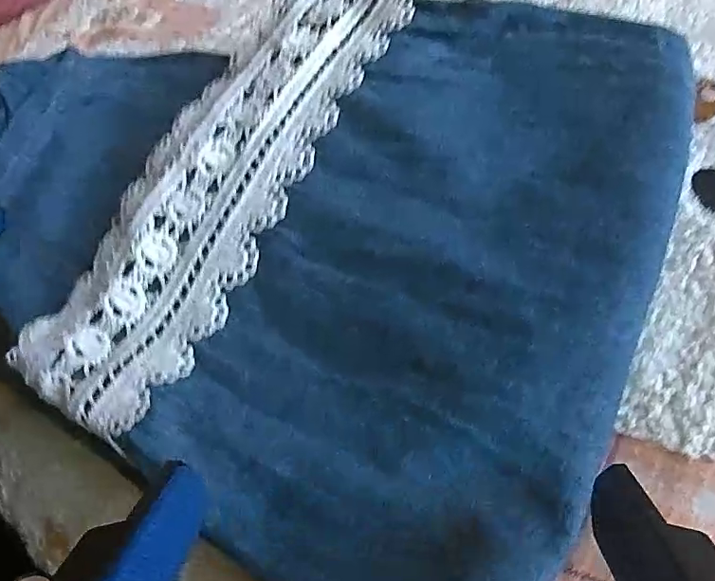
1. Quick sanity check: the spot at (114,558) more than 10 centimetres out from the camera?
No
2. does the spot at (668,256) exceed 10 centimetres in distance from the camera
Yes
3. How much is the distance from the spot at (668,256) to the spot at (281,268) (cm)? No need to be exact.
Approximately 12 centimetres
4. depth from camera for the spot at (126,260)
Measure in cm. No need to be exact.
Approximately 17 centimetres
5. Checking: how far is the spot at (281,268) from my camera right now (cm)? No need to be exact.
Approximately 17 centimetres
6. Tell me how far it is between the spot at (135,276) and the spot at (438,178). Measure in cm. No need to be exact.
Approximately 10 centimetres
7. distance camera the spot at (287,553)
Measure in cm. No need to be exact.
Approximately 13 centimetres
